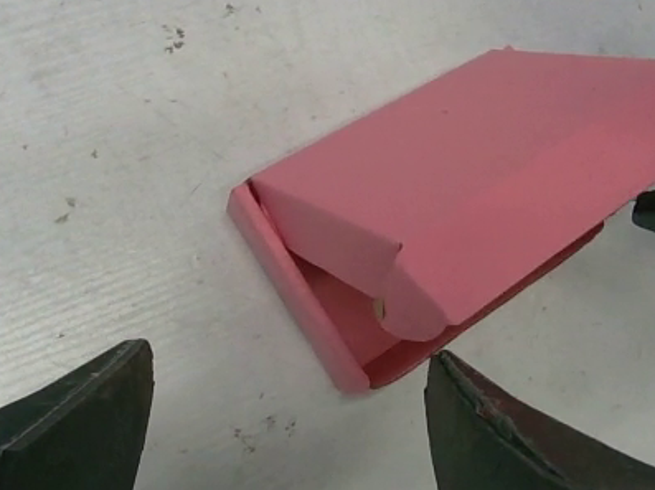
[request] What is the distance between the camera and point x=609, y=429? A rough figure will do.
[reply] 10 in
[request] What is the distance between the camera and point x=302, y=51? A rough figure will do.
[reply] 10 in
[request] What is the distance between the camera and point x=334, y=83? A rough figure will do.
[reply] 10 in
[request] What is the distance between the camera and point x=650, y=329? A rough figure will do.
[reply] 11 in
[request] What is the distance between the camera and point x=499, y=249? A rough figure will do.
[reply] 6 in
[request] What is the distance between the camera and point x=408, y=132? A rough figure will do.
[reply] 9 in
